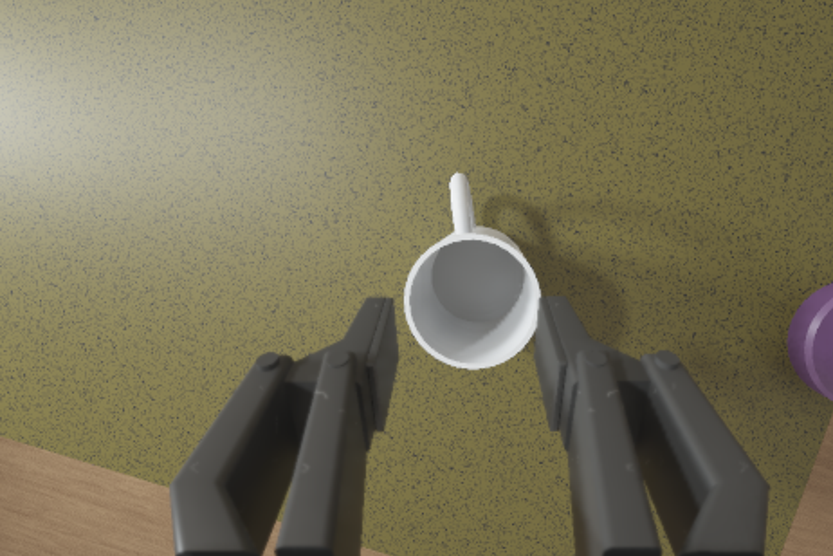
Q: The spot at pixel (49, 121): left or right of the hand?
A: left
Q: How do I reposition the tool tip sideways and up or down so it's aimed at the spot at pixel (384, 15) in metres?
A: left 0.06 metres, then up 0.09 metres
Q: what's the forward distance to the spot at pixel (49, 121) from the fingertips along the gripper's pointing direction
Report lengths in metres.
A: 0.24 metres
